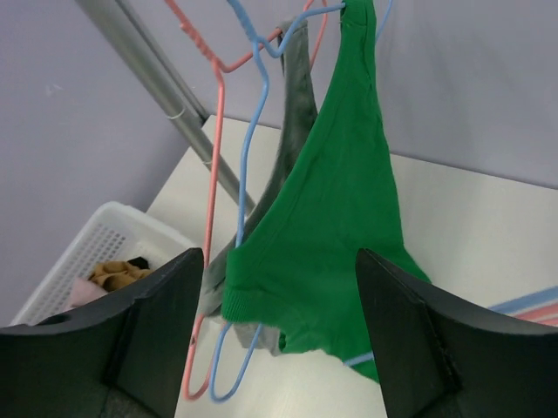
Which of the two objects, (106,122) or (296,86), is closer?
(296,86)

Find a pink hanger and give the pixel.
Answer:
[214, 174]

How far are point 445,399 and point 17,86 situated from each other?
26.44 inches

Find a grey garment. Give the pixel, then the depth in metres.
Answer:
[296,104], 0.313 metres

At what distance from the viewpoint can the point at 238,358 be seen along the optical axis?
54.9 centimetres

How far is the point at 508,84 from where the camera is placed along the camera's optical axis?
1.333 ft

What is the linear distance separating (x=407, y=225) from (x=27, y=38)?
663 mm

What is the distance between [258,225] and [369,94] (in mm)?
180

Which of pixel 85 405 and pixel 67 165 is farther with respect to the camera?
pixel 67 165

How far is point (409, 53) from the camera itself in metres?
0.432

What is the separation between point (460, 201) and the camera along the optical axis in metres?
0.560

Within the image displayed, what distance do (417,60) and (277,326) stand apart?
1.231 feet

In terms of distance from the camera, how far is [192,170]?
0.769 meters

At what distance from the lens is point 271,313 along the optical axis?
25.2 centimetres

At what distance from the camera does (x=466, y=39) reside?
0.381 meters

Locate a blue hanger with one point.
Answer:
[246, 152]

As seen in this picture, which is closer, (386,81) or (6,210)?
(386,81)

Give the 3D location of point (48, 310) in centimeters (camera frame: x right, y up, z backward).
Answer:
(-42.9, -17.9, -61.8)

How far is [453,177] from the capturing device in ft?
1.913

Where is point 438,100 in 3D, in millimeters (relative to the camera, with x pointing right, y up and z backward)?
(220, 159, -478)
